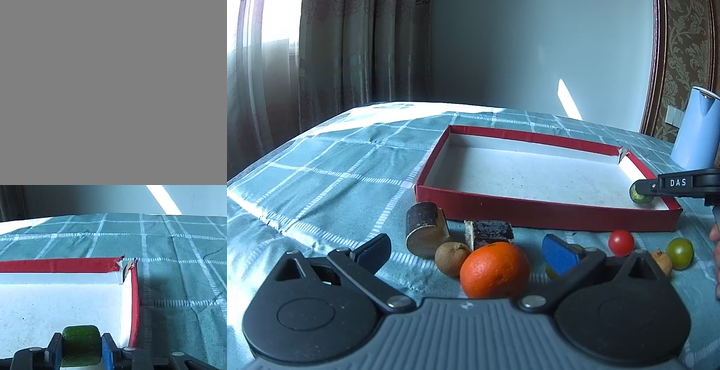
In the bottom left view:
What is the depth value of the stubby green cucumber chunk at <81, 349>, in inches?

Somewhere near 5.1in.

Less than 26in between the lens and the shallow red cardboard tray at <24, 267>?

yes

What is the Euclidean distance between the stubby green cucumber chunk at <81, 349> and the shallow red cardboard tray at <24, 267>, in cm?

Around 18.5cm.

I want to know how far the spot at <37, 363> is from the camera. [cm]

The spot at <37, 363> sits about 8.7cm away.

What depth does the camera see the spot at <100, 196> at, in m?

Approximately 1.081m.

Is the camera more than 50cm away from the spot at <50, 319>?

no

